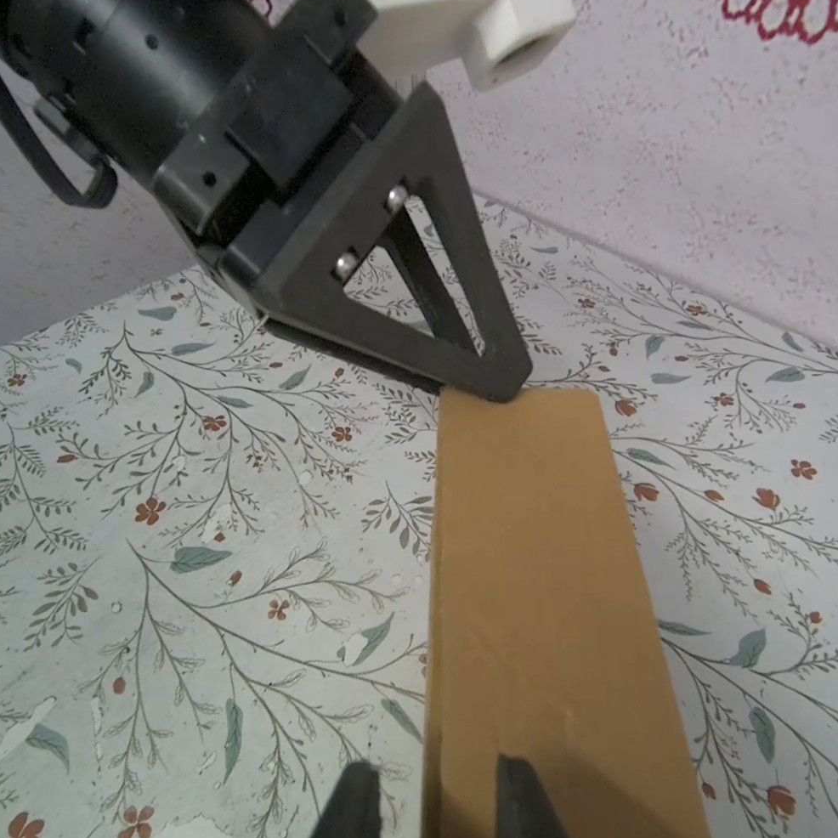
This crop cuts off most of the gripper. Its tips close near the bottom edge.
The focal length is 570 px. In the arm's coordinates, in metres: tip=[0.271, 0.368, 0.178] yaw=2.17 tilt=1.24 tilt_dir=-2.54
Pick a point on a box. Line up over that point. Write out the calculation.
Box: pixel (538, 591)
Going straight down, the gripper lands at: (442, 816)
Gap right in the image ≈ 0.024 m
Gap up in the image ≈ 0.047 m
Image right, in the arm's axes = (cos(yaw), sin(yaw)) = (cos(2.17), sin(2.17)) = (-0.564, 0.826)
Image up, in the arm's axes = (-sin(yaw), cos(yaw)) = (-0.826, -0.564)
Move = gap right · image right + gap up · image up = 0.024 · (-0.564, 0.826) + 0.047 · (-0.826, -0.564) = (-0.052, -0.007) m
Goal = tip + move = (0.271, 0.368) + (-0.052, -0.007) = (0.219, 0.361) m
Length of the move = √((-0.052)² + (-0.007)²) = 0.052 m
Lined up before moving (within 0.02 m)? 0.052 ≥ 0.02, so no
